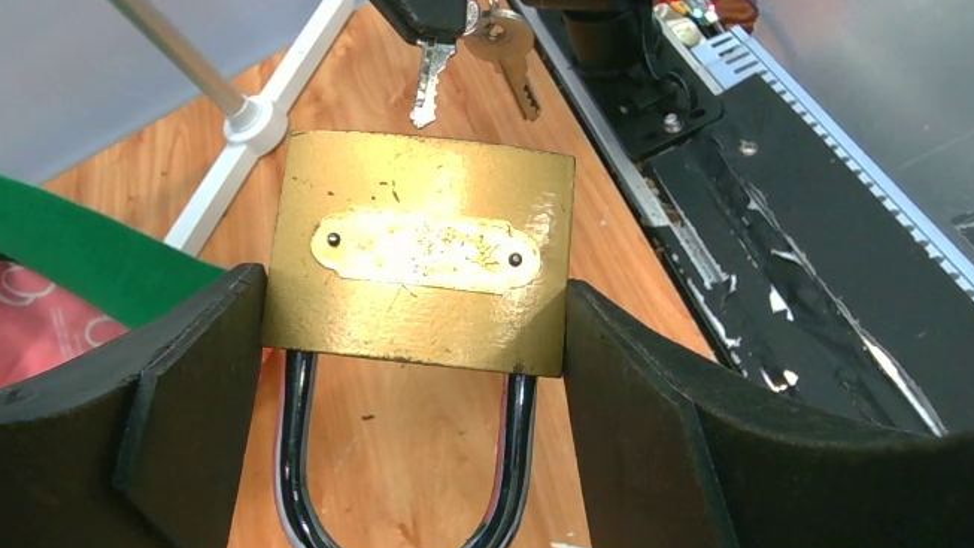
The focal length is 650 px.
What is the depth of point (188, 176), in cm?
64.8
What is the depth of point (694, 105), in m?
0.445
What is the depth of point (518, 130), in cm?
50.6
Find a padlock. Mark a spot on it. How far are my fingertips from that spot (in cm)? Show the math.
Where the fingertips would meet: pixel (414, 290), depth ≈ 14.9 cm
Padlock: pixel (419, 251), depth ≈ 13.8 cm
Ahead = object depth - fingertip depth = 13.8 - 14.9 = -1.1 cm
Right of the fingertips ≈ 0.1 cm
Down from the fingertips ≈ -1.0 cm
Total distance = sqrt(ahead^2 + right^2 + down^2) = sqrt((-1.1)^2 + 0.1^2 + (-1.0)^2) = 1.5 cm
